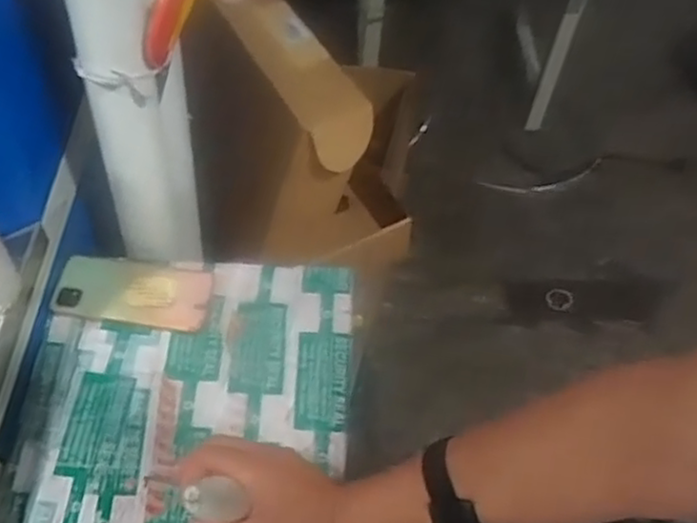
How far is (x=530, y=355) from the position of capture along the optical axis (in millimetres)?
1528

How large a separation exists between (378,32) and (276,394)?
1352mm

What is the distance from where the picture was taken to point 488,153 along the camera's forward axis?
2.061 metres

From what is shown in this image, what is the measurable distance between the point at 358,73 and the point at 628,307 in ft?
2.770

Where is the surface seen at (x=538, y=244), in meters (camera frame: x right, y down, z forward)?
(0.437, -0.036, 1.747)

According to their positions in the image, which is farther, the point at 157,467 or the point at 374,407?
the point at 374,407

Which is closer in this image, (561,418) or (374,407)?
(561,418)

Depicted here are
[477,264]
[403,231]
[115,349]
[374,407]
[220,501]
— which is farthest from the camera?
[477,264]

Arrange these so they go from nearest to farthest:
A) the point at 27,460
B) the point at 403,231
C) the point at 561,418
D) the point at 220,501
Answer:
1. the point at 561,418
2. the point at 220,501
3. the point at 27,460
4. the point at 403,231

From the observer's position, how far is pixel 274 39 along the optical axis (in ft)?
2.939

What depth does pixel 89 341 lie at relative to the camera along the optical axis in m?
0.721

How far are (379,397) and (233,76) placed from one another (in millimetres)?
739

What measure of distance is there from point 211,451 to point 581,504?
28.5 cm

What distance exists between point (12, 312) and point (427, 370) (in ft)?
3.169

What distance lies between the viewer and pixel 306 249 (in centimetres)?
120.1

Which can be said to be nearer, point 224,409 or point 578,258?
point 224,409

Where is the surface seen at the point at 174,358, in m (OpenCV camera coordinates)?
(-0.178, 0.099, 0.722)

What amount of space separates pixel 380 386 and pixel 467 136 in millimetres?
838

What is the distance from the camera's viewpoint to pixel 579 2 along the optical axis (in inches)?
67.72

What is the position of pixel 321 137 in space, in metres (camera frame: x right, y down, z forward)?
(-0.033, -0.143, 0.858)

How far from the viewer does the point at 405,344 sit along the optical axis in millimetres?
1528

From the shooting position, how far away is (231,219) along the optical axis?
1142 millimetres

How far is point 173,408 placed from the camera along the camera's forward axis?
0.683 metres
